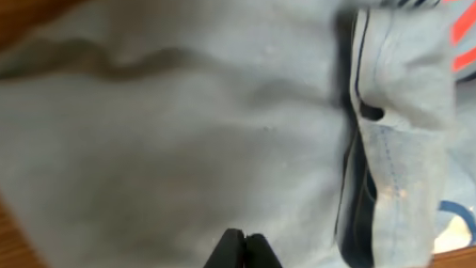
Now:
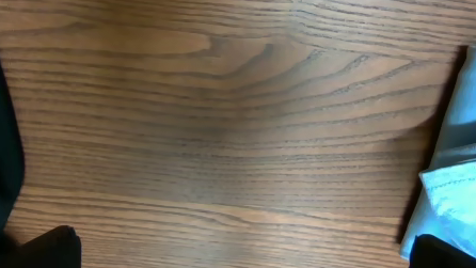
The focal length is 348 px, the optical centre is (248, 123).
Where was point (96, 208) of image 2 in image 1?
out of view
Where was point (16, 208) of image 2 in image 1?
out of view
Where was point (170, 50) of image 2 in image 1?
out of view
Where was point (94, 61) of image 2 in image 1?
out of view
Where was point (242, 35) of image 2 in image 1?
out of view
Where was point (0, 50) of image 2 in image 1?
out of view
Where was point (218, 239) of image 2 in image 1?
out of view
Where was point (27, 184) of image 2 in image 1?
out of view
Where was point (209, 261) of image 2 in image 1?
out of view
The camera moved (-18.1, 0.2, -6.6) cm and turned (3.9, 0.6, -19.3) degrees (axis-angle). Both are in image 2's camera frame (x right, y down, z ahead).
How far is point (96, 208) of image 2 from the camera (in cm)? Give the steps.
Same point in image 1: out of view, so can't triangulate
Depth ≈ 26.1 cm
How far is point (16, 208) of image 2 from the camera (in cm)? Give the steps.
Same point in image 1: out of view, so can't triangulate
Depth ≈ 26.1 cm
